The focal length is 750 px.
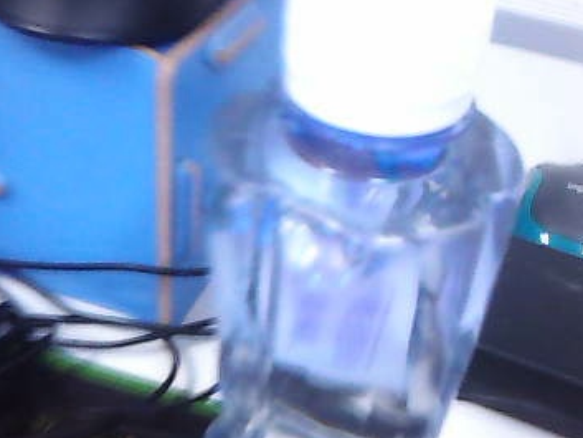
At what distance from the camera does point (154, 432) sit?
0.859ft

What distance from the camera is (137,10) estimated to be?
0.815 ft

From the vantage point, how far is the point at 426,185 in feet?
0.424

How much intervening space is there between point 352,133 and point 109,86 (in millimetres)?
153

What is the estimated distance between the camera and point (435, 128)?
0.124 m

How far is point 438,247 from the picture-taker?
0.127 m

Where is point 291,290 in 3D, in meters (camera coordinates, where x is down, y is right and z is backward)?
(0.013, 0.000, -0.133)

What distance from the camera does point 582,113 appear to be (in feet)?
1.347

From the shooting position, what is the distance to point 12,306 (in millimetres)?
293

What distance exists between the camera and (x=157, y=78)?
249 millimetres

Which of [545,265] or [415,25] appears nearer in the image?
[415,25]

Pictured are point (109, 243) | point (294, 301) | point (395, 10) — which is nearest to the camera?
point (395, 10)

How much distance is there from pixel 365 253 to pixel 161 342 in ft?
0.616

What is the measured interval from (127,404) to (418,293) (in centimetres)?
17.1

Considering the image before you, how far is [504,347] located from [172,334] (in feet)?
0.421

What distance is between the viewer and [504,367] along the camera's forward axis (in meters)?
0.274

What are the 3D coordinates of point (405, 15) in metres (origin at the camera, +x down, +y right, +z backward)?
(-0.030, 0.017, -0.113)

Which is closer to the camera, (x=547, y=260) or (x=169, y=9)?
(x=169, y=9)

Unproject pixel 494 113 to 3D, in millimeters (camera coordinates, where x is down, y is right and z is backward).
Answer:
(-59, 114, -424)

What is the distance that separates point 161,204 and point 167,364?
64mm

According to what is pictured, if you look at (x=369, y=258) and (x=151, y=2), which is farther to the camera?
(x=151, y=2)

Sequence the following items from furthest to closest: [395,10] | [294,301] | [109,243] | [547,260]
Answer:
[547,260], [109,243], [294,301], [395,10]

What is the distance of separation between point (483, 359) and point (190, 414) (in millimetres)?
110
